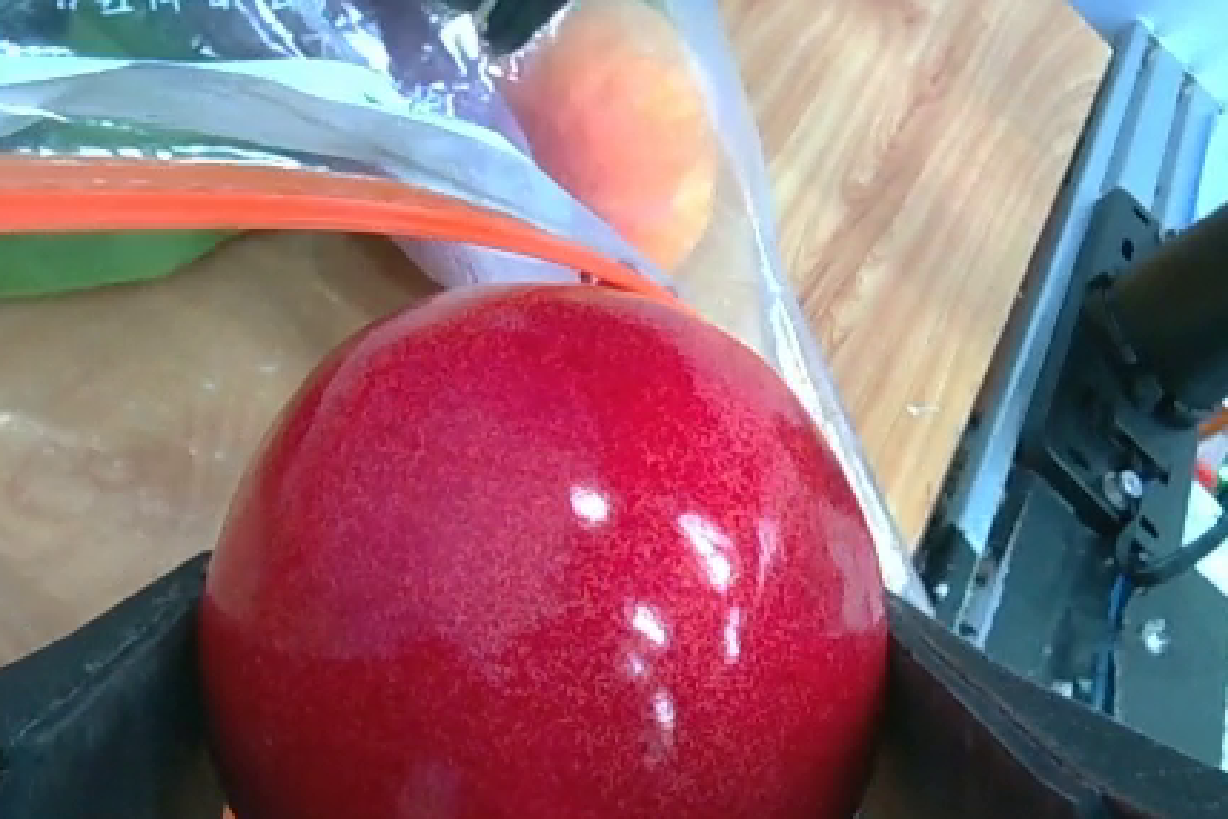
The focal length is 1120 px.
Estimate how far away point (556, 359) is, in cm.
10.4
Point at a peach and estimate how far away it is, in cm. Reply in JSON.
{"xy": [608, 101], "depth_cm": 23.4}
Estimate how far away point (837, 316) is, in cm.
35.7
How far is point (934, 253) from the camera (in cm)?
40.6
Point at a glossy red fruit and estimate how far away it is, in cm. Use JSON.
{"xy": [545, 631], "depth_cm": 9.3}
